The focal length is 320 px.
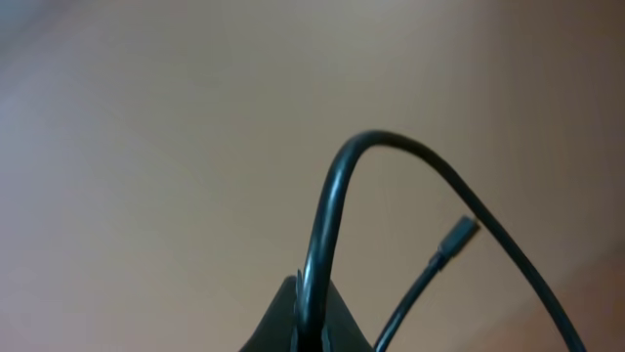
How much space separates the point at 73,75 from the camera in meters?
0.401

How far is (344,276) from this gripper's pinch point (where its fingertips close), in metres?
0.400

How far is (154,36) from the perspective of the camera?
39.3 centimetres

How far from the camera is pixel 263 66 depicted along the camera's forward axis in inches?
15.87

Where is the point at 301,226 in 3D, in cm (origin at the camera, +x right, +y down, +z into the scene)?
(-1.1, 7.3, 45.3)

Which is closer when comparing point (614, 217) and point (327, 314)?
point (327, 314)

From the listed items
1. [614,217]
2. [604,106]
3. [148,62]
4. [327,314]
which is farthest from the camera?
[614,217]

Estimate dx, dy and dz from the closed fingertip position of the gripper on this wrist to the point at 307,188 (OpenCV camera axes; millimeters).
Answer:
(-3, -17, 345)

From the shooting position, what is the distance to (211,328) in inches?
19.08

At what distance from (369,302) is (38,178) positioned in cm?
50.5

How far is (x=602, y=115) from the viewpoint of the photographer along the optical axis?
1.422 ft

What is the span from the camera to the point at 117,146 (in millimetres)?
421

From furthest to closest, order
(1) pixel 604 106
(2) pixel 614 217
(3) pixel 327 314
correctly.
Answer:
1. (2) pixel 614 217
2. (1) pixel 604 106
3. (3) pixel 327 314

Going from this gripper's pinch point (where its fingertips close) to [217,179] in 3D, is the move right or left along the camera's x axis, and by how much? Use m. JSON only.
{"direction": "left", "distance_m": 0.126}

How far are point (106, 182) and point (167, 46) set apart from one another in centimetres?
20.2

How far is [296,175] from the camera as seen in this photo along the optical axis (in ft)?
1.428

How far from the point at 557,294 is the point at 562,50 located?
0.368 m

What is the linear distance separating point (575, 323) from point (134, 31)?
2.379ft

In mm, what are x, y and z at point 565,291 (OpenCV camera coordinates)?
(406, 184, 496)

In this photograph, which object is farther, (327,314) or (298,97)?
(298,97)

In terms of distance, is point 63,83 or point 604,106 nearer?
point 63,83

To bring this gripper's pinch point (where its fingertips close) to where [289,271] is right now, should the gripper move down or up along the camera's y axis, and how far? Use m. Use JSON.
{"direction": "down", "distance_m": 0.107}

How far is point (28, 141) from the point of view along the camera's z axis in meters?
0.416

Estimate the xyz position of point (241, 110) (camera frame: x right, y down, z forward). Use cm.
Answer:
(-8.8, -8.5, 41.4)

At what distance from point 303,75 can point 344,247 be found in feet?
0.810

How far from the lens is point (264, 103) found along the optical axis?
41.3cm

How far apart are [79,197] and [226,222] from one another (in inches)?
8.06
